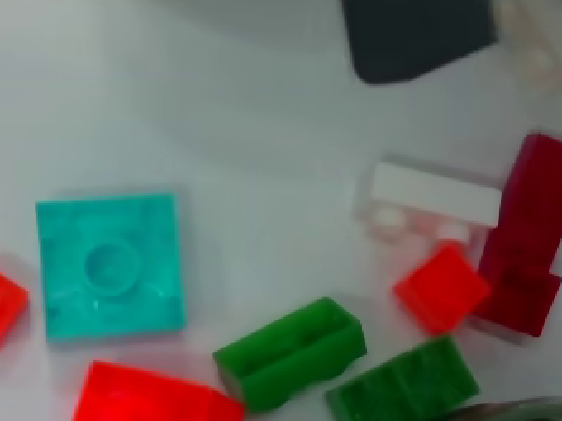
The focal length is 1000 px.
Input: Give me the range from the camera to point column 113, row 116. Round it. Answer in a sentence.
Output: It's about 9 inches away.
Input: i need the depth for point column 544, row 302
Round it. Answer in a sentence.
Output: Its depth is about 10 inches.
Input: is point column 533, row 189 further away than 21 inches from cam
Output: no
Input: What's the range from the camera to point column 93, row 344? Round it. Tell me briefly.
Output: Looks like 9 inches.
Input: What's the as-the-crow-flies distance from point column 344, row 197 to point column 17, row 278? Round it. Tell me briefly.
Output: Approximately 3 inches.
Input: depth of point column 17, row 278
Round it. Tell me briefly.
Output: Maybe 9 inches.
